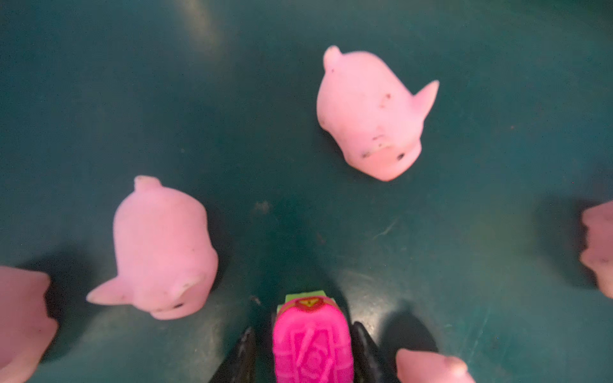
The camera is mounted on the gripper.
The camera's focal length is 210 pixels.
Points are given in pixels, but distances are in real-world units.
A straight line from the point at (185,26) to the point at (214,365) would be 14.2 cm long.
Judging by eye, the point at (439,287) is 10.2 cm from the camera.
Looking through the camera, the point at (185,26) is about 9.5 cm away.
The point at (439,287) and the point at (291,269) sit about 7.1 cm from each other.
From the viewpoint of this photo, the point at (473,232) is 10.3 cm away.
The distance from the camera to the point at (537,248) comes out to 10.5 cm.
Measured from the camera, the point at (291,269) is 9.8 cm away.
